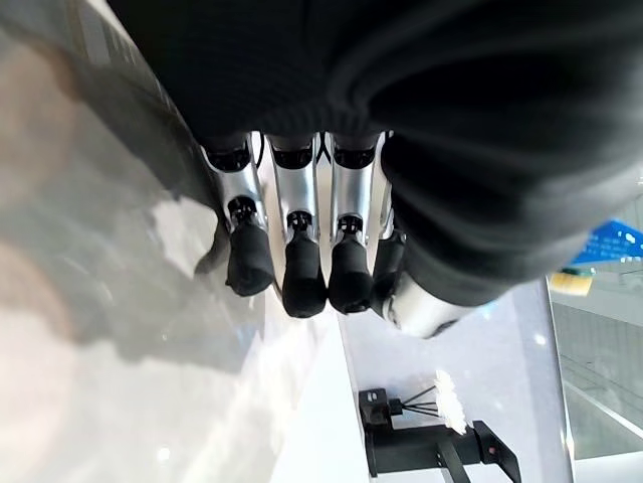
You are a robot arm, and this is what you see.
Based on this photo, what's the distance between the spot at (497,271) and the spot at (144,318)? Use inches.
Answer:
3.3 in.
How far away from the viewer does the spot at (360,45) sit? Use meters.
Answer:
0.047 m.
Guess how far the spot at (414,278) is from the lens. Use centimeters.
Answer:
8.6 cm.
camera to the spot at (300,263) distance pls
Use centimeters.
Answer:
13.5 cm.
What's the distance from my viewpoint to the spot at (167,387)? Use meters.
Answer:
0.083 m.
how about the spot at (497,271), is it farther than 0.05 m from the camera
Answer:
Yes.
